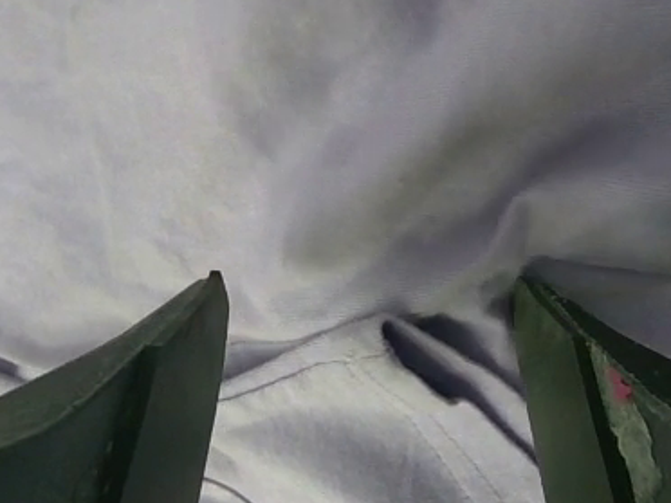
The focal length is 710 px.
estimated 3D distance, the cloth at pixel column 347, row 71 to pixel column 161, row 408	87 millimetres.
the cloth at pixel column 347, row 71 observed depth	159 millimetres.
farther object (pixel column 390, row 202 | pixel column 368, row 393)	Pixel column 368, row 393.
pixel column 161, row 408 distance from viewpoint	107 millimetres.
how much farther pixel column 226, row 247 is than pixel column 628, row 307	55 millimetres.
